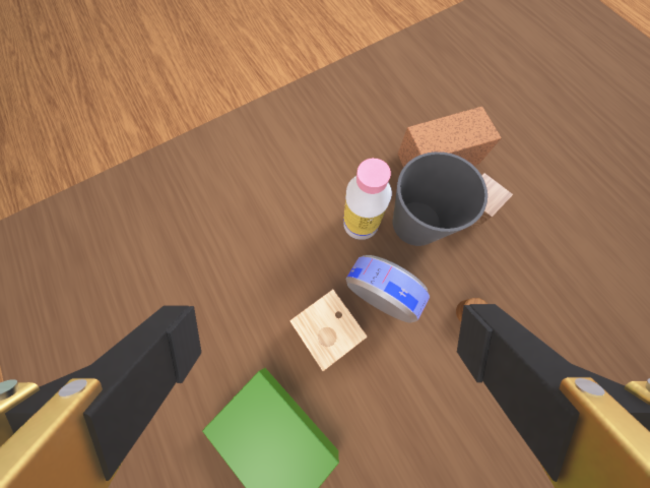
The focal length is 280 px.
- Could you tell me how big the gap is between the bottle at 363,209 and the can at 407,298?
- 3.5 cm
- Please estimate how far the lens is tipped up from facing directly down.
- 18 deg
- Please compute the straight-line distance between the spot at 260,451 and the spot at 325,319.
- 13.9 cm
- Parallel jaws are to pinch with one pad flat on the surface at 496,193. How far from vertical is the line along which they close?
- 0 deg
